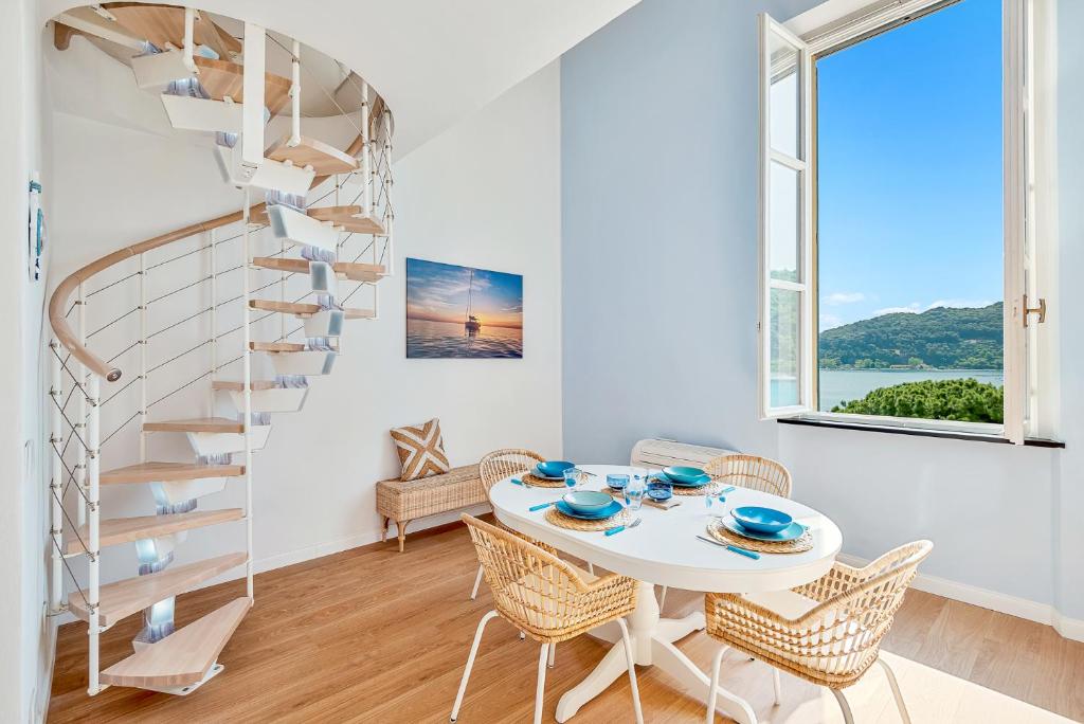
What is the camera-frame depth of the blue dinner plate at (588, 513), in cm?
190.7
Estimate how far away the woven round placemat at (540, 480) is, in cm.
238.5
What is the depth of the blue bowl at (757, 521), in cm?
176.9
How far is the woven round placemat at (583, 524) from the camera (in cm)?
186.2
